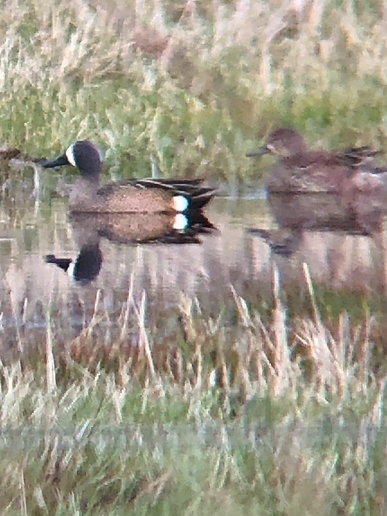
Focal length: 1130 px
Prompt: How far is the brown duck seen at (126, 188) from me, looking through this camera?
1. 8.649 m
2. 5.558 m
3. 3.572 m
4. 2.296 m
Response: 4.

